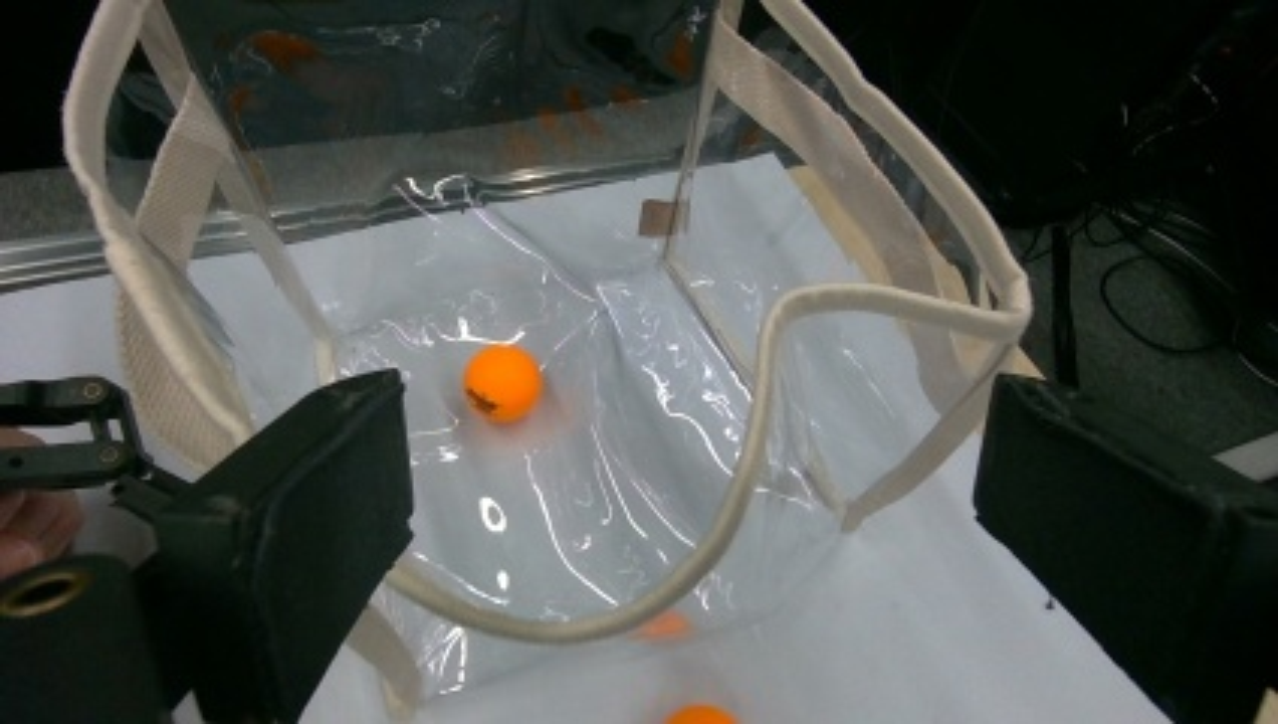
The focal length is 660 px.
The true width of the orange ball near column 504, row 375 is 3.9 cm.
